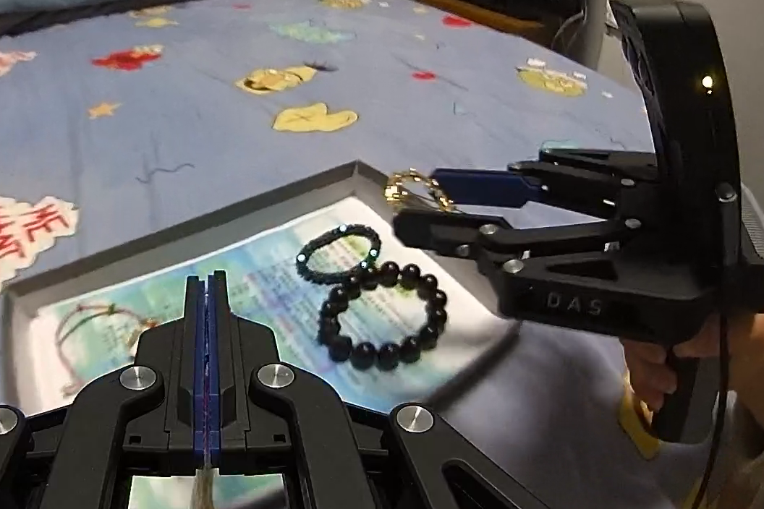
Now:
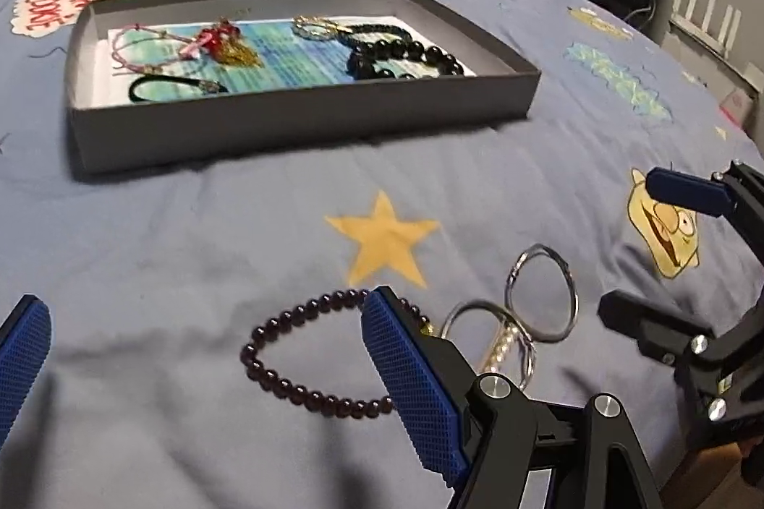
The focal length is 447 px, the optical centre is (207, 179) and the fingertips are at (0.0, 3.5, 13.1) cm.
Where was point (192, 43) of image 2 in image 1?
[136, 322]
